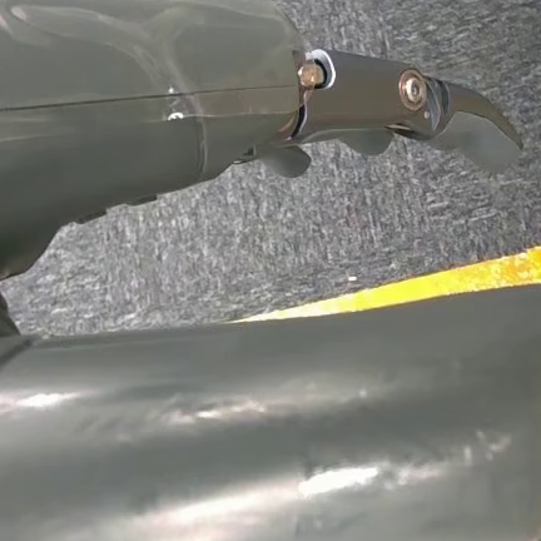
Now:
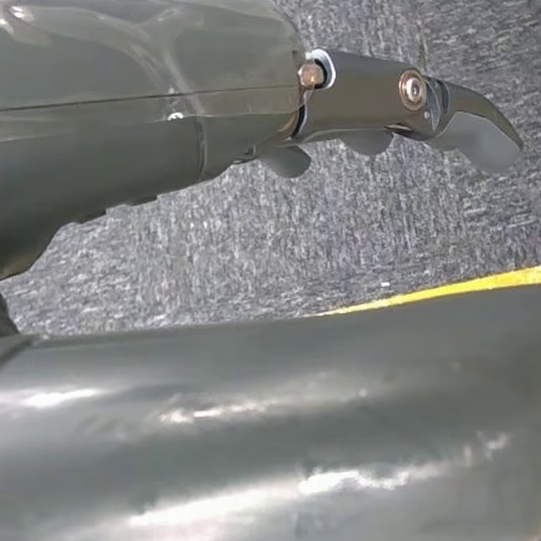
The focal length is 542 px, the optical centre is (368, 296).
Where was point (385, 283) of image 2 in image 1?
[352, 278]
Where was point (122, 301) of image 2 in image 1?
[91, 301]
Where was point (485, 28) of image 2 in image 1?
[445, 24]
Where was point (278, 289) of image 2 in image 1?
[247, 286]
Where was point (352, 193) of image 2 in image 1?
[318, 189]
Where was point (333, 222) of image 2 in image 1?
[300, 218]
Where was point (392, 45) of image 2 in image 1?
[355, 42]
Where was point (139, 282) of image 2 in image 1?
[108, 281]
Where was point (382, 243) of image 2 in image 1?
[349, 238]
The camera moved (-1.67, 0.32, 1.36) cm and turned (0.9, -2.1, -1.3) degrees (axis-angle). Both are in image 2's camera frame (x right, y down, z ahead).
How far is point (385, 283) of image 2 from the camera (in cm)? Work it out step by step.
Same point in image 1: (352, 278)
Lens distortion: small
Without the rotation = (352, 278) rotated by (-0.9, 2.1, 1.3) degrees = (372, 286)
Disparity in x = 372 − 385 = -13 px
Pixels from centre = 372 − 368 = 4 px
Depth = (focal length × move right − pixels from centre × move ahead) ÷ disparity = (542 × (-1.67) − 4 × 1.36) ÷ (-13) = (-905.14 − 5.44) ÷ (-13) = -910.58 ÷ (-13) = 70.0 cm
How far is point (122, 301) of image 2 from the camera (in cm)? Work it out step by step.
Same point in image 1: (91, 301)
Lens distortion: small
Without the rotation = (91, 301) rotated by (-0.9, 2.1, 1.3) degrees = (115, 303)
Disparity in x = 115 − 122 = -7 px, too small to triangulate
Estimated depth ≈ 82.5 cm
